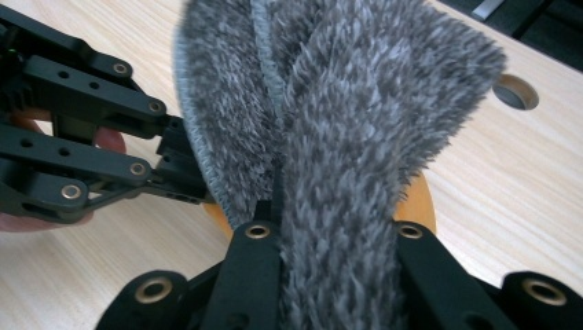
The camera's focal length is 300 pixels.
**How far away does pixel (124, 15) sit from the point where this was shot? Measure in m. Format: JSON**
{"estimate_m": 0.312}

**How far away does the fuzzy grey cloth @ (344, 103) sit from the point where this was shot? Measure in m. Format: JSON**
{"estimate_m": 0.072}

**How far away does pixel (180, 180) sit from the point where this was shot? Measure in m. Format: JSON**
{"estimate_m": 0.143}

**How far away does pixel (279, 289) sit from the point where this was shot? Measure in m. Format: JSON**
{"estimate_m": 0.059}

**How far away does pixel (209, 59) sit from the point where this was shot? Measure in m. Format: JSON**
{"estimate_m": 0.096}

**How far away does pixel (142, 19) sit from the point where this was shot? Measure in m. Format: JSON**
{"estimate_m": 0.311}

